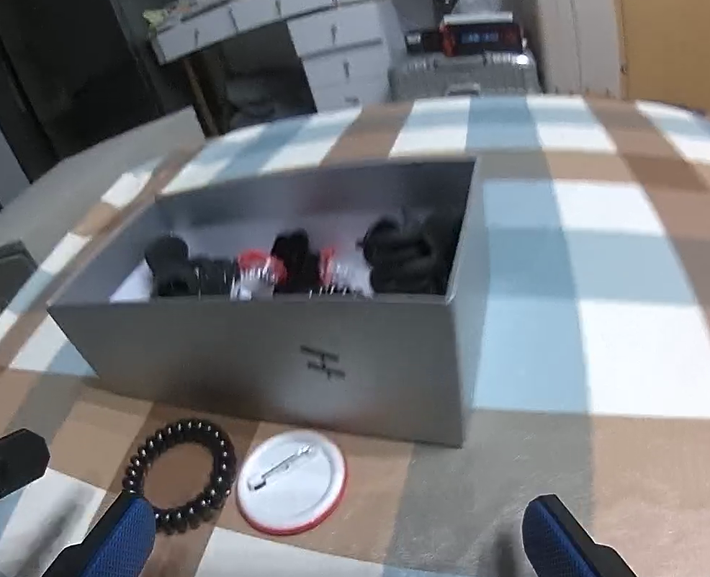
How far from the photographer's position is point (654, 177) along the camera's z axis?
26.4cm

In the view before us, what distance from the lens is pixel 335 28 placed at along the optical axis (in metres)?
1.46

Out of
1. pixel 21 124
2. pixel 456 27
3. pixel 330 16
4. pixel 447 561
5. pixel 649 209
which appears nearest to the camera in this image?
pixel 447 561

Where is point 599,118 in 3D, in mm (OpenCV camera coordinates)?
(237, -178, 368)

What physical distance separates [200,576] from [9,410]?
0.683ft

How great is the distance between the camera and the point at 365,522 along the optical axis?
128 millimetres

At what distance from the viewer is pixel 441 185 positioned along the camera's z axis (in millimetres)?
186

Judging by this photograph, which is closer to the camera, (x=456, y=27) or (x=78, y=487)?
(x=78, y=487)

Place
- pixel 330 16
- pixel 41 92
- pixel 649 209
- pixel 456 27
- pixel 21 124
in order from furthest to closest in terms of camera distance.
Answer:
pixel 21 124 → pixel 41 92 → pixel 330 16 → pixel 456 27 → pixel 649 209

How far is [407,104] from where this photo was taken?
49.1 cm

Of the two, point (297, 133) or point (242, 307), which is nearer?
point (242, 307)

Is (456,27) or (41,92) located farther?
(41,92)

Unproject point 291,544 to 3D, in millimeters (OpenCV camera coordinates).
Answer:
(-21, 83, 127)

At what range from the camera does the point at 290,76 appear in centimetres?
184.3

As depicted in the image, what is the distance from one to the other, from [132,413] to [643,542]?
0.731ft

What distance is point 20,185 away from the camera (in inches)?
91.00

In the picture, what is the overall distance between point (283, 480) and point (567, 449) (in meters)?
0.10

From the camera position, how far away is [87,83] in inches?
68.55

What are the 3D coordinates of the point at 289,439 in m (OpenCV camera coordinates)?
(-0.024, 0.055, 0.157)

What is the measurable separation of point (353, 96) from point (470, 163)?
162.6cm

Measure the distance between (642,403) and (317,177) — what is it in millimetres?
167

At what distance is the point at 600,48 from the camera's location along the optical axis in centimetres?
120.0

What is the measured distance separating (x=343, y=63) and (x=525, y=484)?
5.585 ft
